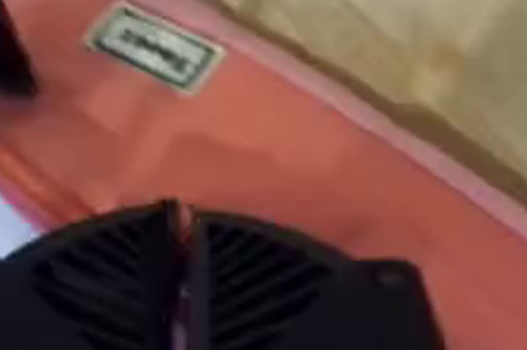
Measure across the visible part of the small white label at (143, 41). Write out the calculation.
Actual size ≈ 3.6 cm
Opposite edges: (102, 22), (210, 73)
Apparent size = √((210 - 102)² + (73 - 22)²) = 119 px
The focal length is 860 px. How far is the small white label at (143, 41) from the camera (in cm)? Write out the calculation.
Depth = focal length · actual size / apparent size = 860 · 3.6 / 119 = 26.0 cm
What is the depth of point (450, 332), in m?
0.211
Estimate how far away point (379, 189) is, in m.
0.225
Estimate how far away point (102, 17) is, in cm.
25.2
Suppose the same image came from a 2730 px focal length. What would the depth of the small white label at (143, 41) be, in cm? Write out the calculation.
Depth = focal length · actual size / apparent size = 2730 · 3.6 / 119 = 82.6 cm
